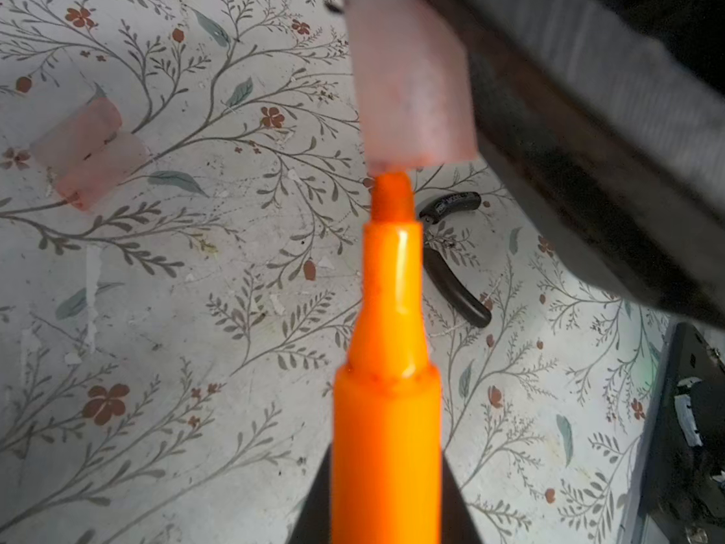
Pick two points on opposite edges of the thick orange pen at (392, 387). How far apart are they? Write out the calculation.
True size ≈ 1.5 cm
Opposite edges: (334, 387), (441, 387)
Size in the image = 441 - 334 = 107 px
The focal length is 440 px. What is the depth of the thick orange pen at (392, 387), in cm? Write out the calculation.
Depth = focal length · true size / size in the image = 440 · 1.5 / 107 = 6.2 cm
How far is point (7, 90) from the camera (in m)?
0.191
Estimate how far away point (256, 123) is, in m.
0.257
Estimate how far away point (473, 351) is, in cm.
26.6
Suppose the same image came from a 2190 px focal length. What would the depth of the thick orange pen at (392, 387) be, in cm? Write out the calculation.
Depth = focal length · true size / size in the image = 2190 · 1.5 / 107 = 30.7 cm
